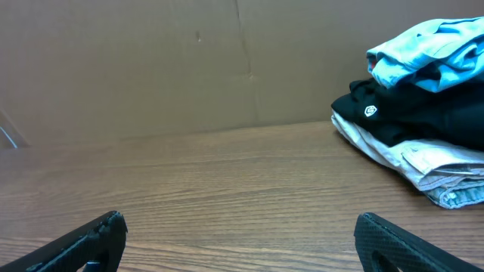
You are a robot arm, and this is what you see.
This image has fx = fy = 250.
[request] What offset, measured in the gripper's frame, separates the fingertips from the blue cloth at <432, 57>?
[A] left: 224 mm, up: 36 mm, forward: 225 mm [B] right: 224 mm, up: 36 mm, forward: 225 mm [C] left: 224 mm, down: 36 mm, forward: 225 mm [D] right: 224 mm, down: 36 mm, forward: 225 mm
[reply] B
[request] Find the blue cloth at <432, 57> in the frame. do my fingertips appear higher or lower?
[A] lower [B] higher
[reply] A
